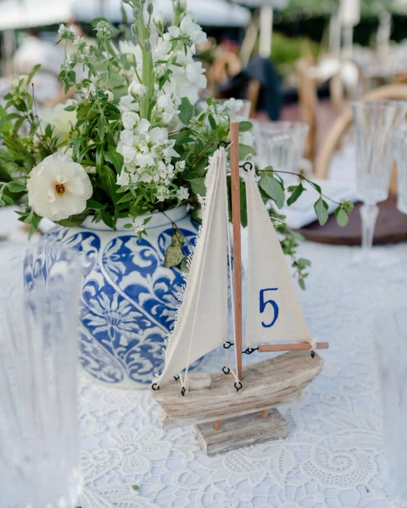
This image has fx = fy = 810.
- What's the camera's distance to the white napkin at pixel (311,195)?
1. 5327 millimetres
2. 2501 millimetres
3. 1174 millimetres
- 3
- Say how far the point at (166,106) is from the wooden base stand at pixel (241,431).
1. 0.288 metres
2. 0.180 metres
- 1
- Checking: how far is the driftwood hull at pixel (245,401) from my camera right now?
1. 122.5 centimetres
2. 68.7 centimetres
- 2
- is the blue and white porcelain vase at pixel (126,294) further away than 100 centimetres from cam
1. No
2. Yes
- 1
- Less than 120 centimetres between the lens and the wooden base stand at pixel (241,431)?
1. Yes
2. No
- 1
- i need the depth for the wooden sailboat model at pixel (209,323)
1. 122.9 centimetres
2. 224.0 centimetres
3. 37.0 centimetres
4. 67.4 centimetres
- 4
